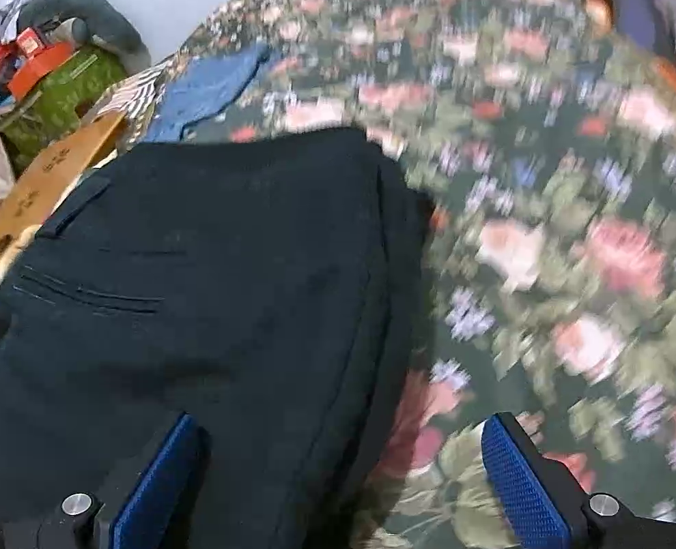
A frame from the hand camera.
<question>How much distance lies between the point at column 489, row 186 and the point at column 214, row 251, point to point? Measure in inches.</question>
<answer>7.0 inches</answer>
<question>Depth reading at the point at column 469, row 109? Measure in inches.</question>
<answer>12.0 inches</answer>
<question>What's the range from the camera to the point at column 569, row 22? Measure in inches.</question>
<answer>13.7 inches</answer>
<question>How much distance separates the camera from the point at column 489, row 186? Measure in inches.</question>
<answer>10.0 inches</answer>
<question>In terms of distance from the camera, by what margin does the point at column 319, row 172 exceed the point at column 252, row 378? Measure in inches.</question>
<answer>2.2 inches</answer>
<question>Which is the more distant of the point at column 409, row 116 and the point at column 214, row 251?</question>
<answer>The point at column 409, row 116</answer>
